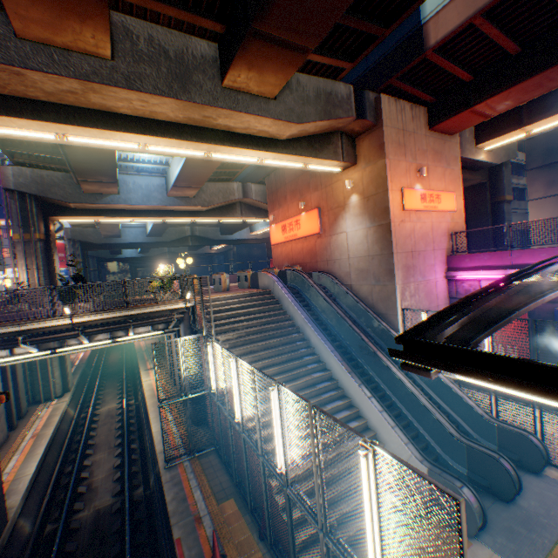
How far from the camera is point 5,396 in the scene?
130 inches

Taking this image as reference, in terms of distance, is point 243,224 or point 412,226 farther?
point 243,224

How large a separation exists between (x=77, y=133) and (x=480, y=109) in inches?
667

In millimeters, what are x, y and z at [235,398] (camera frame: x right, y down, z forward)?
(-1283, 3565, 8297)

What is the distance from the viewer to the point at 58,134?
30.1ft

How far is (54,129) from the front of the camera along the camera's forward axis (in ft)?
29.2

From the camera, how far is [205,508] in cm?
882

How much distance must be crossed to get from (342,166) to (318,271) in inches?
255

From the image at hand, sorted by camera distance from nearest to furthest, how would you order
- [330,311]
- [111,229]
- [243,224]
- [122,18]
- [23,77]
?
[23,77], [122,18], [330,311], [111,229], [243,224]

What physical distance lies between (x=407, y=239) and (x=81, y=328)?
1519 cm

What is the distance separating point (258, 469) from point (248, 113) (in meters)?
11.6

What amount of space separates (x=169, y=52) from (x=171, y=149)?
308cm

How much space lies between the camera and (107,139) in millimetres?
9828

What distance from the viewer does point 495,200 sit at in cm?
2105

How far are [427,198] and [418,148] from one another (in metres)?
2.59

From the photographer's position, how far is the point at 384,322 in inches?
549

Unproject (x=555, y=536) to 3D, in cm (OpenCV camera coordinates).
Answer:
(691, 643, 696)

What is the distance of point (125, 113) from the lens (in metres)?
9.47

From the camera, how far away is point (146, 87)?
28.1 feet

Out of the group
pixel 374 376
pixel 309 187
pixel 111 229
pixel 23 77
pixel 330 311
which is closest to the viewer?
pixel 23 77

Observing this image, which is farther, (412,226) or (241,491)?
(412,226)

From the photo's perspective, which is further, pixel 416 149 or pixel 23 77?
pixel 416 149

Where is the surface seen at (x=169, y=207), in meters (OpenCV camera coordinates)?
(-8.84, -5.74, 22.55)
